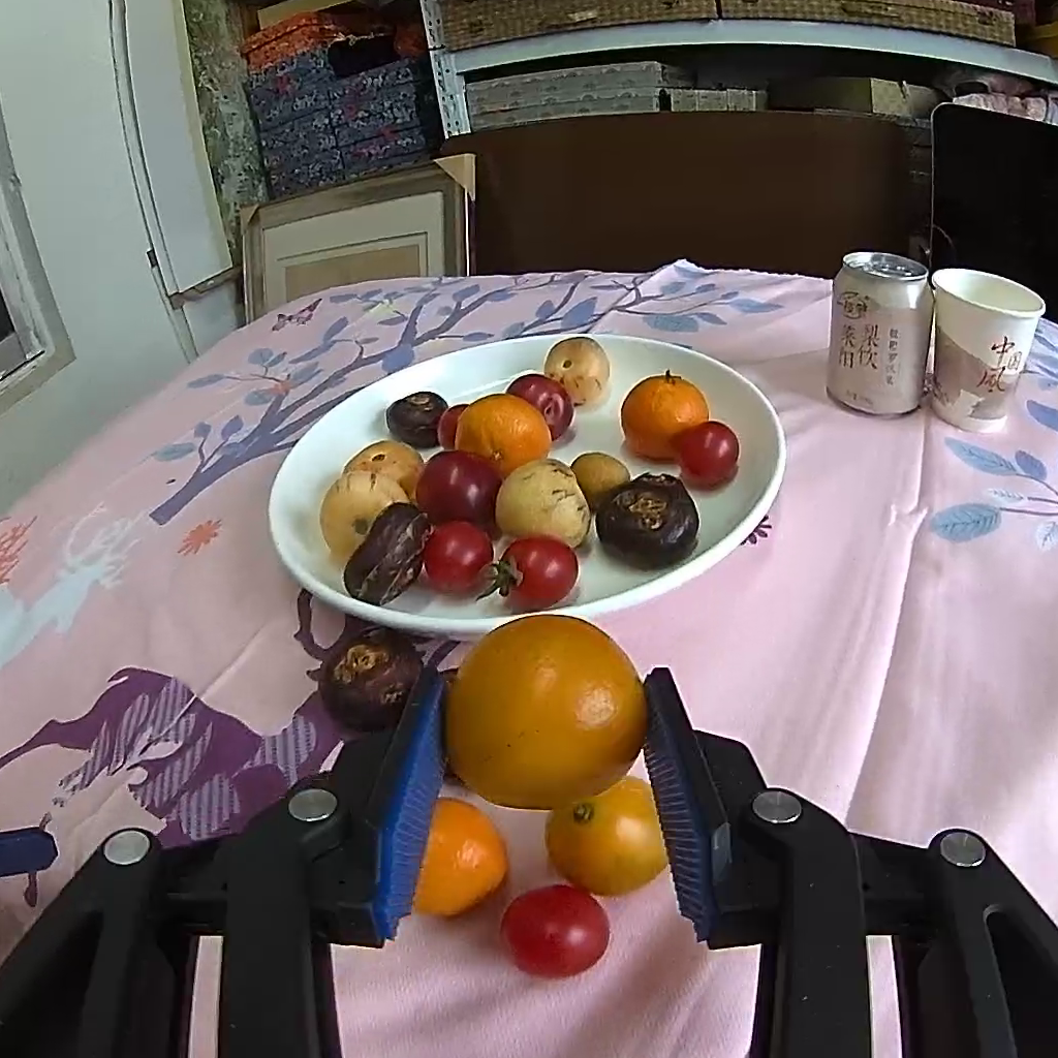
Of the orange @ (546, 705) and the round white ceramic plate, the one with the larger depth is the round white ceramic plate.
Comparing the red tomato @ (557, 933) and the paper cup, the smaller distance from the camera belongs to the red tomato.
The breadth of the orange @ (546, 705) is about 3.6cm.
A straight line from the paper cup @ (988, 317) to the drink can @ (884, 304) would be 6.1cm long.
